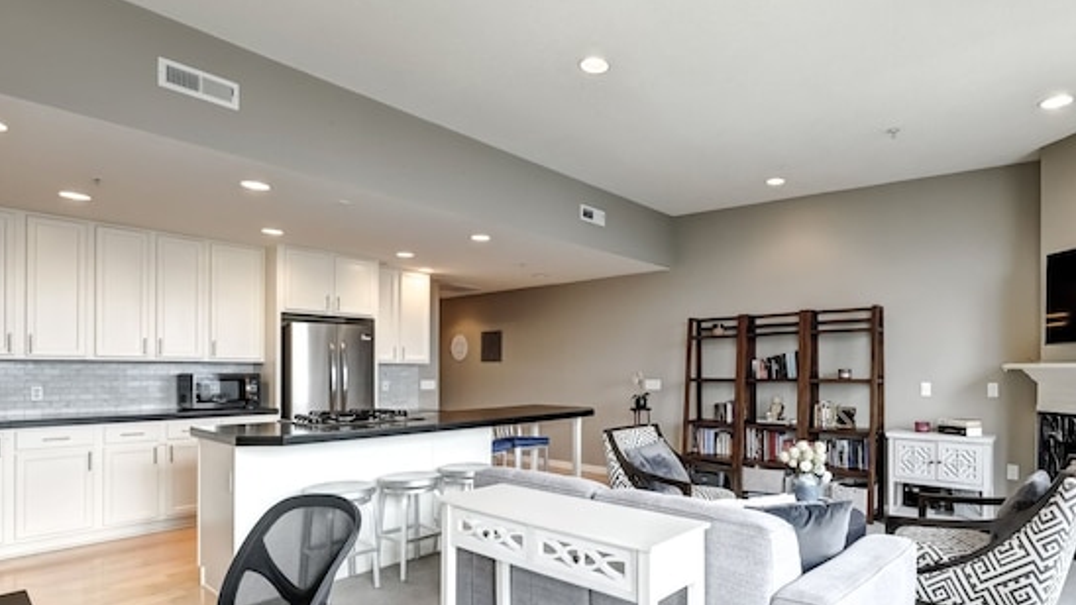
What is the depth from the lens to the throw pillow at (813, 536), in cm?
225.8
